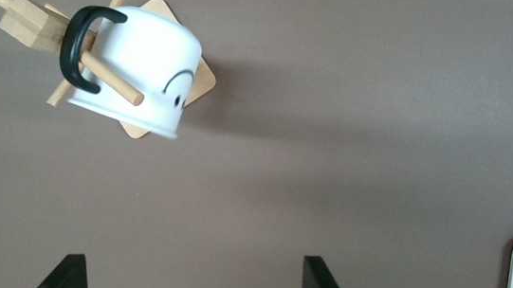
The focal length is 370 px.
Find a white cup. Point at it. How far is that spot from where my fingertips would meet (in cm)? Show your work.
Where the fingertips would meet: pixel (195, 275), depth ≈ 16.4 cm
White cup: pixel (149, 49), depth ≈ 27.9 cm
Ahead = object depth − fingertip depth = 27.9 − 16.4 = 11.5 cm
Right of the fingertips ≈ -4.2 cm
Down from the fingertips ≈ -12.8 cm
Distance = √(ahead² + right² + down²) = √(11.5² + (-4.2)² + (-12.8)²) = 17.7 cm
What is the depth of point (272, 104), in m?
0.566
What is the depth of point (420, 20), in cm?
54.5
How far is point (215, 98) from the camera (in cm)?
57.0
